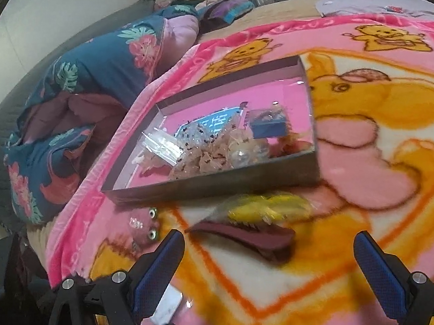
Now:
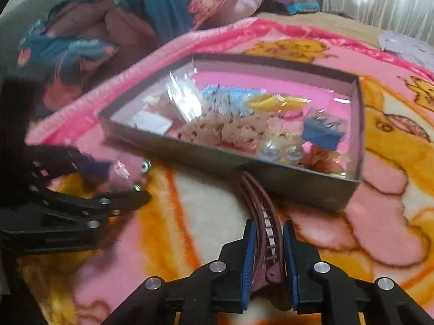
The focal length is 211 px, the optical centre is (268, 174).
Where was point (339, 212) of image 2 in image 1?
[318, 181]
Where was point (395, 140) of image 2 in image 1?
[353, 95]
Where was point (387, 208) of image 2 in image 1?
[364, 158]
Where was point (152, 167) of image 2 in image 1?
[158, 211]
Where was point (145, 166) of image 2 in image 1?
[152, 213]
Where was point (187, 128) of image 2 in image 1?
[174, 169]
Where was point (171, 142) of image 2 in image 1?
[167, 185]
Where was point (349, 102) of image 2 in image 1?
[302, 82]
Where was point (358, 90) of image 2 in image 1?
[303, 68]
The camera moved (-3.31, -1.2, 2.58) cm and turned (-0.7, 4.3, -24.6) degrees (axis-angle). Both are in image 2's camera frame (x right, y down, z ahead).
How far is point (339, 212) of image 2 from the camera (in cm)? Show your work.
In image 1: (318, 181)
Lens distortion: small
With the camera's turn undone = (318, 181) rotated by (0.7, -4.3, 24.6) degrees = (295, 195)
Shift in x = 295 - 339 = -44 px
Pixels from centre = 295 - 268 = 27 px
Depth = (focal length * move right - pixels from centre * move ahead) / shift = (211 * (-3.31) - 27 * 2.58) / (-44) = (-698.41 - 69.66) / (-44) = -768.07 / (-44) = 17.5 cm
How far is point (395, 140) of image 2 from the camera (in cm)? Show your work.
In image 1: (353, 95)
Lens distortion: too large to triangulate
Depth by eye: about 23.7 cm
